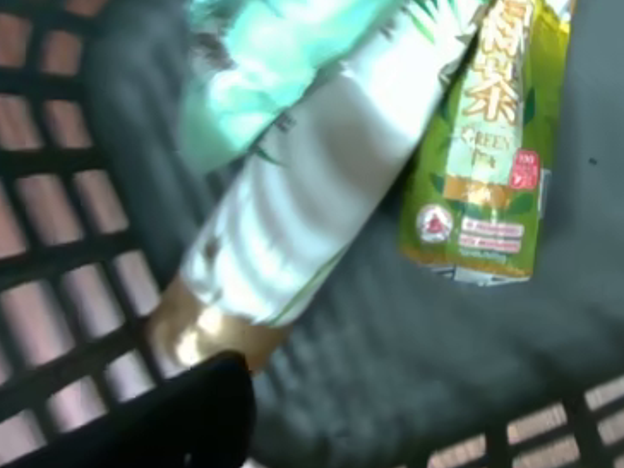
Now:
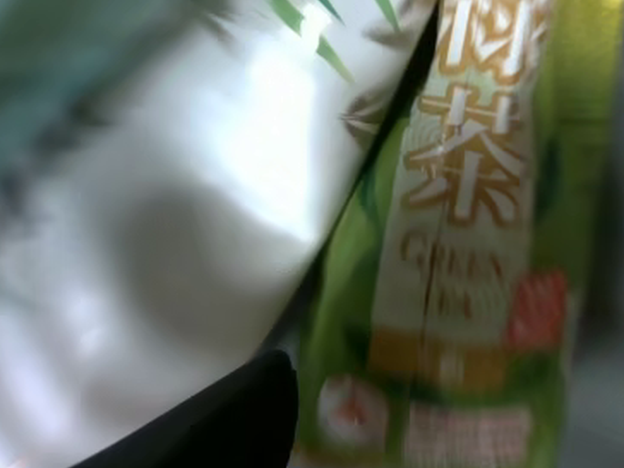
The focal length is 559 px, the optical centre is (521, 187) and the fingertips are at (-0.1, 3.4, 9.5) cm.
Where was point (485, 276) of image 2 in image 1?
[501, 147]
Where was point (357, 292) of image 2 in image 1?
[439, 158]
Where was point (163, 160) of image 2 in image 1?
[352, 94]
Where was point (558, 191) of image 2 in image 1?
[534, 114]
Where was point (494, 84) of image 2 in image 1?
[505, 58]
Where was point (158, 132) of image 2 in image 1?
[351, 81]
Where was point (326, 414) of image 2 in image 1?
[421, 227]
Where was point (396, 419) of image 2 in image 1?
[457, 222]
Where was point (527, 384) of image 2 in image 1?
[521, 212]
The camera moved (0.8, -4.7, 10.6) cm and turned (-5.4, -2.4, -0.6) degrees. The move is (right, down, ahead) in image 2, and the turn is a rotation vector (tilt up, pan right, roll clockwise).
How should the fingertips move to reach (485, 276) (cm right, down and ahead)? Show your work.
In image 1: (501, 147)
Lens distortion: small
Corrected for the turn = (501, 147) rotated by (5.4, 2.4, 0.6) degrees = (525, 93)
Parallax in y = 93 − 276 = -183 px
Pixels from centre = 93 − 187 = -94 px
Depth = (focal length × move down − pixels from centre × move ahead) ÷ parallax = (559 × (-4.7) − (-94) × 10.6) ÷ (-183) = (-2627.3 − (-996.4)) ÷ (-183) = -1630.9 ÷ (-183) = 8.9 cm
Right of the camera = (x − centre x) × depth ÷ focal length = (485 − 521) × 8.9 ÷ 559 = -0.6 cm
Down from the camera = (y − centre y) × depth ÷ focal length = (276 − 187) × 8.9 ÷ 559 = 1.4 cm
Offset = (right, down, depth) − fingertips = (-0.6, 1.4, 8.9) − (-0.1, 3.4, 9.5) = (-0.5, -2.0, -0.6) cm
If I closed now, would that point be between the fingertips? no
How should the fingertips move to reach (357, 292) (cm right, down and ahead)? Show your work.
In image 1: (439, 158)
Lens distortion: small
Corrected for the turn = (439, 158) rotated by (5.4, 2.4, 0.6) degrees = (463, 104)
Parallax in y = 104 − 292 = -188 px
Pixels from centre = 104 − 187 = -83 px
Depth = (focal length × move down − pixels from centre × move ahead) ÷ parallax = (559 × (-4.7) − (-83) × 10.6) ÷ (-188) = (-2627.3 − (-879.8)) ÷ (-188) = -1747.5 ÷ (-188) = 9.3 cm
Right of the camera = (x − centre x) × depth ÷ focal length = (357 − 521) × 9.3 ÷ 559 = -2.7 cm
Down from the camera = (y − centre y) × depth ÷ focal length = (292 − 187) × 9.3 ÷ 559 = 1.7 cm
Offset = (right, down, depth) − fingertips = (-2.7, 1.7, 9.3) − (-0.1, 3.4, 9.5) = (-2.6, -1.7, -0.2) cm
If I closed now, would that point be between the fingertips? maybe
